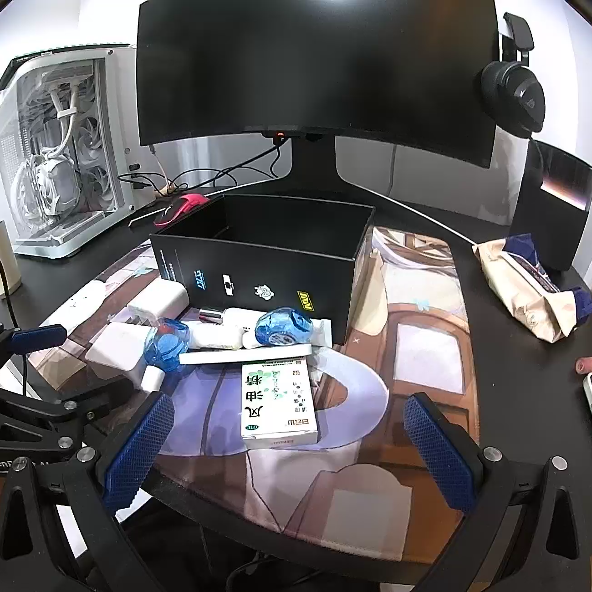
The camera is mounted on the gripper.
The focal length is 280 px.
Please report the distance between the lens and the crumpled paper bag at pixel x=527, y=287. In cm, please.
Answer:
22.1 centimeters from the camera.
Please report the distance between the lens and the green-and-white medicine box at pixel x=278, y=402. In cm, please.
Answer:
15.0 centimeters from the camera.
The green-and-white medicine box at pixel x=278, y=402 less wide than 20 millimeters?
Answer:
Nope
